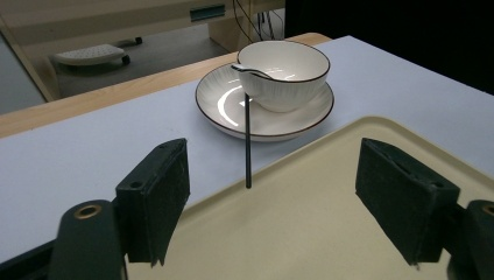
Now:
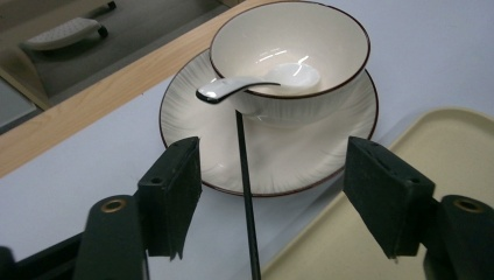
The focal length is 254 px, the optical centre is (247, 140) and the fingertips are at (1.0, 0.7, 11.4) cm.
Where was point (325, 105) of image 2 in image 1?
[300, 92]
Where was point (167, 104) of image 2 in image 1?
[201, 88]
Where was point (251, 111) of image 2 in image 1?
[256, 93]
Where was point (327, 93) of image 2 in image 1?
[302, 83]
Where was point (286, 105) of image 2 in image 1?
[277, 86]
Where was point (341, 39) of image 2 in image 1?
[315, 63]
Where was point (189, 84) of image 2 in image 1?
[215, 81]
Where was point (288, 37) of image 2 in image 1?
[284, 62]
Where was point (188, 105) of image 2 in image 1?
[213, 93]
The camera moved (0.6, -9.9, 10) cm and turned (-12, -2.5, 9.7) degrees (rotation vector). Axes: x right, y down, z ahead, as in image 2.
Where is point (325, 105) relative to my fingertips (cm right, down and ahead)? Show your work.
Match in image 1: (300, 92)
Lens distortion: small
With the camera's turn undone = (300, 92) rotated by (12, 2.5, -9.7) degrees = (301, 23)
Disparity in y = 23 - 105 = -82 px
Pixels from centre = 23 - 140 = -117 px
Depth = (focal length * move down - pixels from centre * move ahead) / disparity = (254 * (-9.9) - (-117) * 10) / (-82) = (-2514.6 - (-1170)) / (-82) = -1344.6 / (-82) = 16.4 cm
Right of the camera = (x - centre x) * depth / focal length = (325 - 247) * 16.4 / 254 = 5.0 cm
Down from the camera = (y - centre y) * depth / focal length = (105 - 140) * 16.4 / 254 = -2.3 cm
From the fingertips = (right, down, depth) - fingertips = (5.0, -2.3, 16.4) - (1.0, 0.7, 11.4) = (4.0, -3.0, 5.0) cm
Between the fingers? no
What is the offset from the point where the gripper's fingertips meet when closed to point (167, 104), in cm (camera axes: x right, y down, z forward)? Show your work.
Match in image 1: (201, 88)
Lens distortion: small
With the camera's turn undone = (201, 88) rotated by (12, 2.5, -9.7) degrees = (197, 38)
Disparity in y = 38 - 104 = -66 px
Pixels from centre = 38 - 140 = -102 px
Depth = (focal length * move down - pixels from centre * move ahead) / disparity = (254 * (-9.9) - (-102) * 10) / (-66) = (-2514.6 - (-1020)) / (-66) = -1494.6 / (-66) = 22.6 cm
Right of the camera = (x - centre x) * depth / focal length = (167 - 247) * 22.6 / 254 = -7.1 cm
Down from the camera = (y - centre y) * depth / focal length = (104 - 140) * 22.6 / 254 = -3.2 cm
From the fingertips = (right, down, depth) - fingertips = (-7.1, -3.2, 22.6) - (1.0, 0.7, 11.4) = (-8.1, -3.9, 11.2) cm
Between the fingers? no
